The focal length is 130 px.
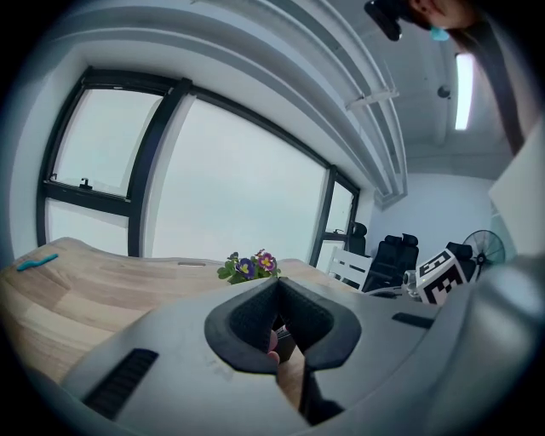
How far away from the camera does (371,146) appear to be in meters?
1.140

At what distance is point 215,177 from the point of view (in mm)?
829

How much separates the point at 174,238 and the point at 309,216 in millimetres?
1282

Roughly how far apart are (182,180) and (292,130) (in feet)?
3.182

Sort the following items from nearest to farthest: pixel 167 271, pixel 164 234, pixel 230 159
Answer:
pixel 167 271 → pixel 164 234 → pixel 230 159

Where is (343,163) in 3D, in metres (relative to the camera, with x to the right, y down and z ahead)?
(0.800, -0.605, 1.328)

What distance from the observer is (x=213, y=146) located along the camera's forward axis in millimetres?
787

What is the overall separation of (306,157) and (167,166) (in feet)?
4.074

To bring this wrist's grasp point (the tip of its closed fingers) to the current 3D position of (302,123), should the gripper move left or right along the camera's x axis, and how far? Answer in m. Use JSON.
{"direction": "right", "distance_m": 0.215}

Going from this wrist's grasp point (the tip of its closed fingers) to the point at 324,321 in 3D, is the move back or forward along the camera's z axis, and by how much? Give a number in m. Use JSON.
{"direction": "back", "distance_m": 0.057}

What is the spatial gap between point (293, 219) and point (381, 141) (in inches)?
50.14

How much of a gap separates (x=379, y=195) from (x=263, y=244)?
8.130 feet

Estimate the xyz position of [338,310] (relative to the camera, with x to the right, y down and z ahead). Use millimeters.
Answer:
(32, 47, 52)

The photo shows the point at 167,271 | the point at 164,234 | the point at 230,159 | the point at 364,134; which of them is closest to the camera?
the point at 167,271

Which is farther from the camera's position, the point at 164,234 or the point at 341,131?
the point at 341,131

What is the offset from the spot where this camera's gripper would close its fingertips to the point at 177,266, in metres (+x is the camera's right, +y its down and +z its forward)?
(-0.400, 0.150, 0.316)

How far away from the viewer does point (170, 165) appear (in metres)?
0.657

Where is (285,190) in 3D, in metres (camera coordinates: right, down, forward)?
(0.103, -0.241, 1.185)

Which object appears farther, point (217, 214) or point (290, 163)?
point (290, 163)

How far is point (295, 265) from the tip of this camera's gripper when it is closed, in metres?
0.730

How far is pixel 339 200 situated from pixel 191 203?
1.768m

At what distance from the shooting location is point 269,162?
1.052 m

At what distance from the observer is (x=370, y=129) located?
915 millimetres

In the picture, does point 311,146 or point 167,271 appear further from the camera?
point 311,146

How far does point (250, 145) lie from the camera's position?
36.90 inches

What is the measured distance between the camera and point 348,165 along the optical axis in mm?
1330

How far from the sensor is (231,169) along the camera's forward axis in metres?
0.885
